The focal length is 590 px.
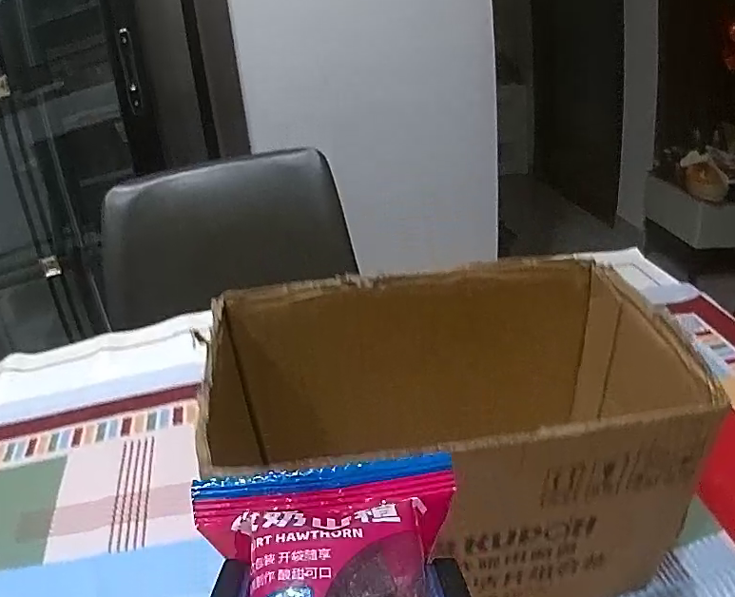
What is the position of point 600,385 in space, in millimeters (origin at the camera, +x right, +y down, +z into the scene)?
(152, 51, 358)

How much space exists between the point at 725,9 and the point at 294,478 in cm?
285.6

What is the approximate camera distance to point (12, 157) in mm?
1274

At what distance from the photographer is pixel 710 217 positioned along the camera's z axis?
2.056 meters

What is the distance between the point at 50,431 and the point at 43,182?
42.80 inches

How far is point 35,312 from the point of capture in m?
1.478

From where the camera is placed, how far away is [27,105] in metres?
1.228

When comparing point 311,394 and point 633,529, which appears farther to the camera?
point 311,394

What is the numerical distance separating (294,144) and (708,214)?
1.680m

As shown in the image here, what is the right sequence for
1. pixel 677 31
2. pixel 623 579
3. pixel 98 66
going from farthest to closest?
pixel 677 31
pixel 98 66
pixel 623 579

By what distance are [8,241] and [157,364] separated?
3.679 ft

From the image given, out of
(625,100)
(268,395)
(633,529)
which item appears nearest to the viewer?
(633,529)

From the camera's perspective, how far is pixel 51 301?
1.476 metres

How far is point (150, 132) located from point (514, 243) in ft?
5.850

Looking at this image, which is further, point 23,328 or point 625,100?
point 625,100

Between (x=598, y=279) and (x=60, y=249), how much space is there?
144.5 centimetres

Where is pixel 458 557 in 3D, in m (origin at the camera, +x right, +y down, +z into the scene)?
(0.043, 0.115, 0.243)

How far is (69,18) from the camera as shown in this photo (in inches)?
45.95

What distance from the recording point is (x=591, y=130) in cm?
290.4

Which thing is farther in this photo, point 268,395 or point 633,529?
point 268,395

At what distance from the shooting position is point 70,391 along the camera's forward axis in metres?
0.543

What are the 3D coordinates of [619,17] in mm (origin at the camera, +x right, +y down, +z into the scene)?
(1183, -1403, 2397)

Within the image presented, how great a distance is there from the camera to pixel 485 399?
38.6cm
